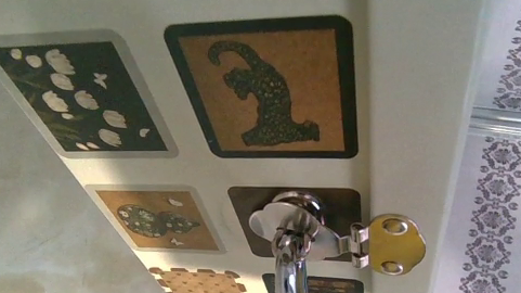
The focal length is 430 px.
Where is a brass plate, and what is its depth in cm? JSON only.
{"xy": [393, 242], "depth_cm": 8.8}
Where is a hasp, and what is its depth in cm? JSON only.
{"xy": [304, 219], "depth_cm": 8.8}
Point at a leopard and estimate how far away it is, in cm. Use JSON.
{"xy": [260, 91], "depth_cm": 6.6}
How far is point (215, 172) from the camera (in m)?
0.08
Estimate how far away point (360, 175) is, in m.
0.08
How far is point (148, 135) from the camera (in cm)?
7.8
